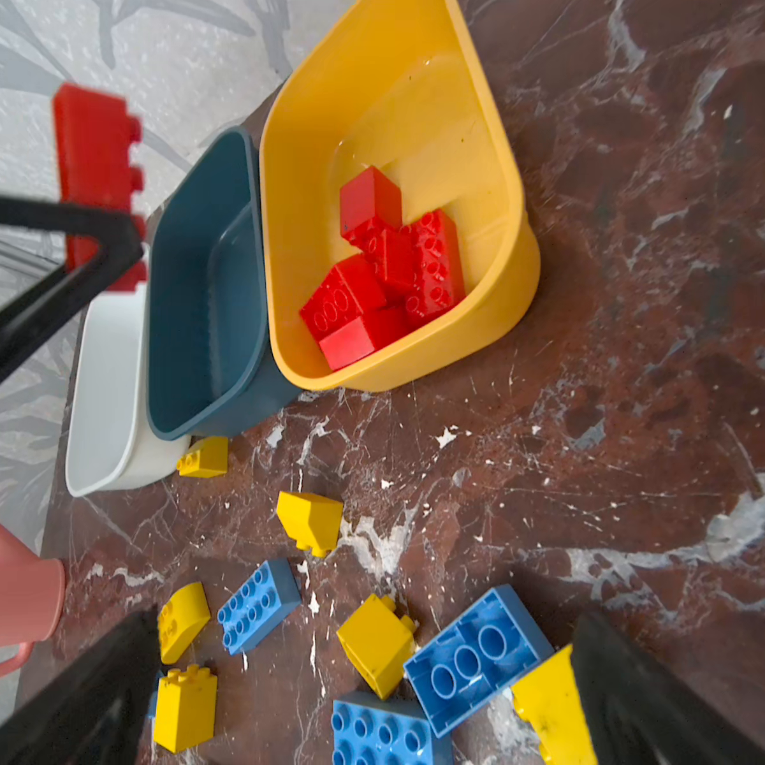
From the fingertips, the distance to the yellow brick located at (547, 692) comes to 12.2 centimetres.
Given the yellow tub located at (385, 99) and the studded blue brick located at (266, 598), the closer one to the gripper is the studded blue brick.
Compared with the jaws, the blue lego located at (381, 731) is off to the right.
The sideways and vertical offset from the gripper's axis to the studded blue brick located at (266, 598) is 6.0 centimetres left and 16.6 centimetres down.
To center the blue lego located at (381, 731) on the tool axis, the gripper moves 1.4 centimetres right and 15.8 centimetres down.
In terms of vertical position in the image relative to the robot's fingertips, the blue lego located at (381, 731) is further down.
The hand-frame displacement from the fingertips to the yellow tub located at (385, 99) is 2.6 centimetres right, 12.3 centimetres up and 33.6 centimetres forward.
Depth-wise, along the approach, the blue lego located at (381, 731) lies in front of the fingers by 6.0 centimetres.
